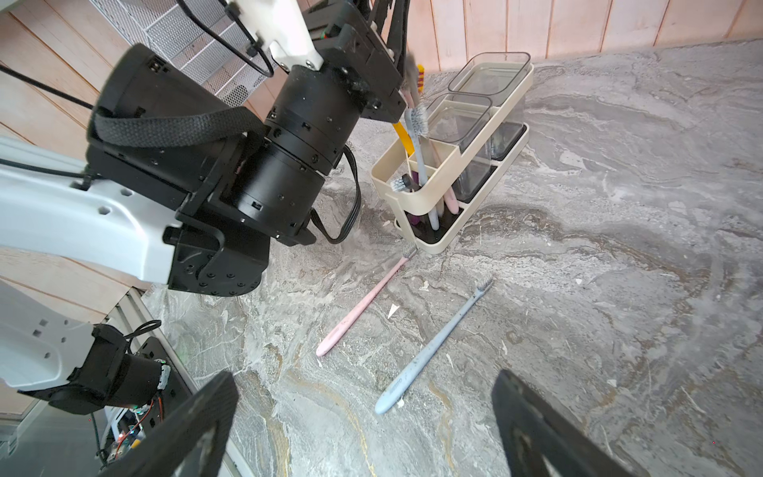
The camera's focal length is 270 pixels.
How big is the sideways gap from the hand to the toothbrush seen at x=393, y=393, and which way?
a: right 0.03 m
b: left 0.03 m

a

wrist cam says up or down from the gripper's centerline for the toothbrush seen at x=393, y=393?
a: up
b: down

b

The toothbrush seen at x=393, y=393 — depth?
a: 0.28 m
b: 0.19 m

a

